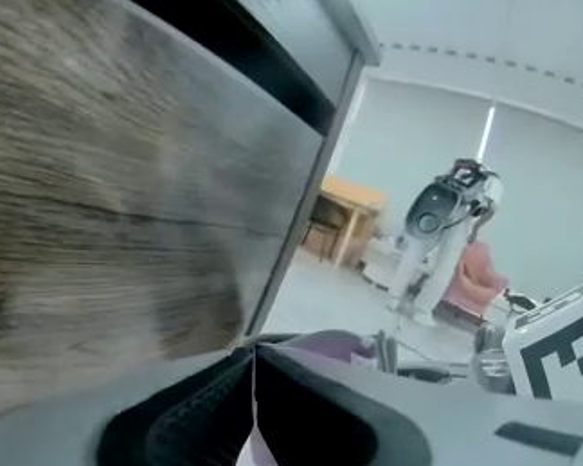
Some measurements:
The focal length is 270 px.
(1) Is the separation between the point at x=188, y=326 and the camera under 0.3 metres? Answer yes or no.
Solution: yes
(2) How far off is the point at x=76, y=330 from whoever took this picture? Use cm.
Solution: 9 centimetres
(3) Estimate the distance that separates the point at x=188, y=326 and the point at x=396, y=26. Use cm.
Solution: 381 centimetres
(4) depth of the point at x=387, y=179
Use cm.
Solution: 354 centimetres
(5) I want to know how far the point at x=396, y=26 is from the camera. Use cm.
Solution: 270 centimetres
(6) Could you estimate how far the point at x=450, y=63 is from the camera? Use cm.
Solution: 290 centimetres
